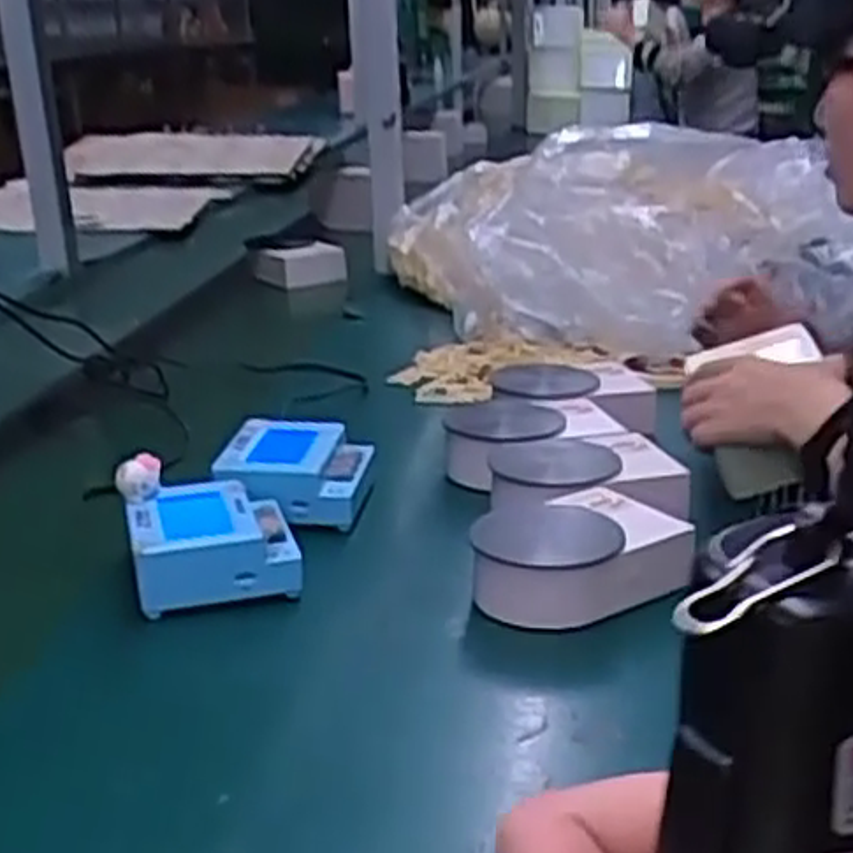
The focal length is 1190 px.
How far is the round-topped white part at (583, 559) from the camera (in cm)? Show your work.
Edge pixels: (472, 581), (696, 536)
Real span ≈ 15.0 cm
Span in the image = sqrt((696 - 472)^2 + (581 - 536)^2) = 228 px
Distance = focal length * real span / span in the image = 1190 * 15.0 / 228 = 78.3 cm
